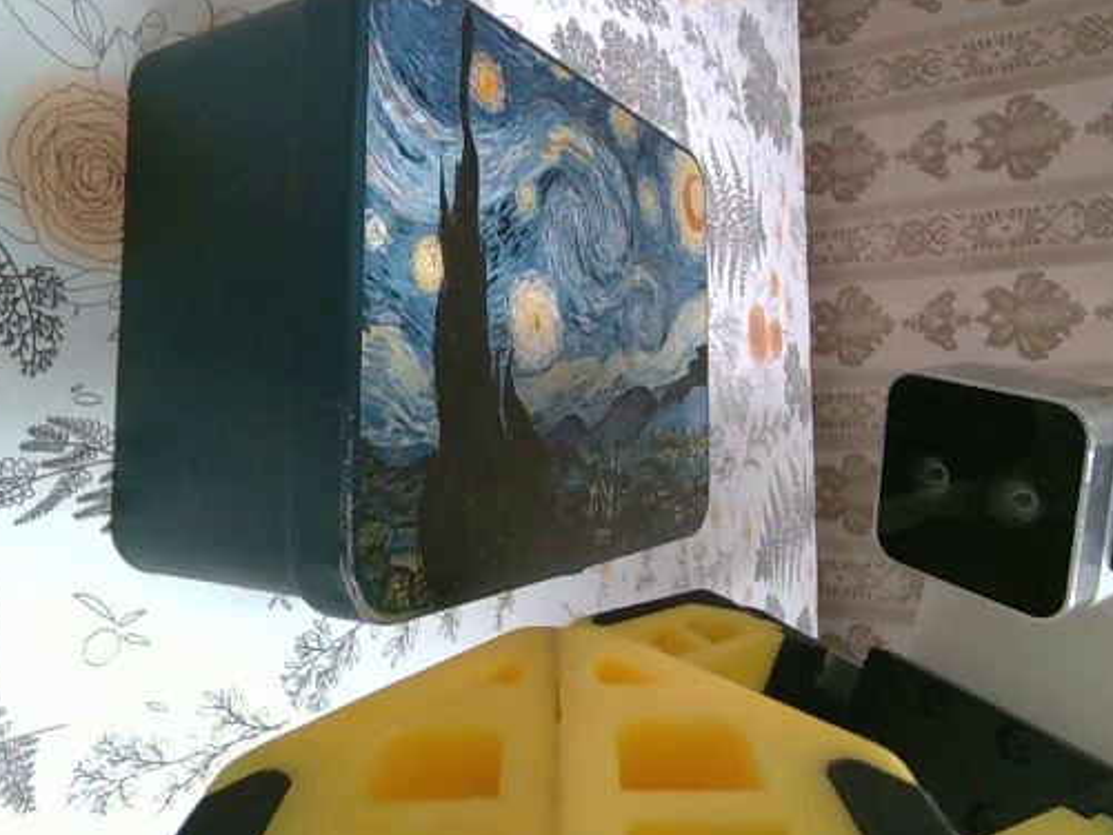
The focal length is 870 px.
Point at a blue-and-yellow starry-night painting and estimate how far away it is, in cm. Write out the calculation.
Position in the image: (536, 334)
Opposite edges: (527, 581), (545, 57)
Size in the image = √((545 − 527)² + (581 − 57)²) = 524 px
True size ≈ 12.5 cm
Depth = focal length × true size / size in the image = 870 × 12.5 / 524 = 20.8 cm
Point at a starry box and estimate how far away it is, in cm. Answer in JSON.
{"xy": [412, 329], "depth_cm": 16.7}
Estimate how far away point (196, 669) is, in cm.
20.7
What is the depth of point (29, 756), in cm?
17.3
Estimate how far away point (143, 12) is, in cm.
20.3
